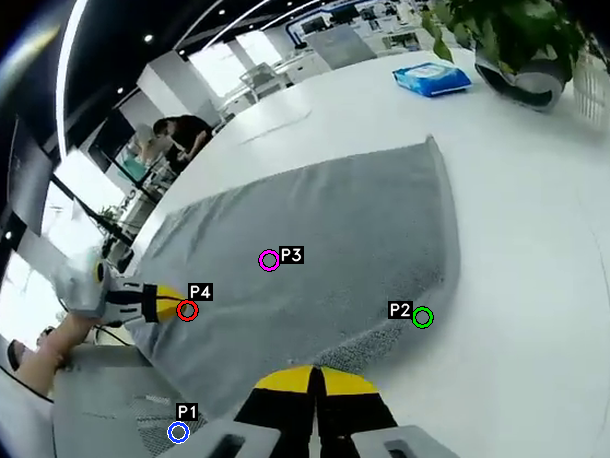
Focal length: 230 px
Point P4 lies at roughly 26.5 cm from the camera.
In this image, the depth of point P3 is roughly 24.3 cm.
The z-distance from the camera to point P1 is 14.5 cm.
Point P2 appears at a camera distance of 13.0 cm.
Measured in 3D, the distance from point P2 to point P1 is 26.7 cm.
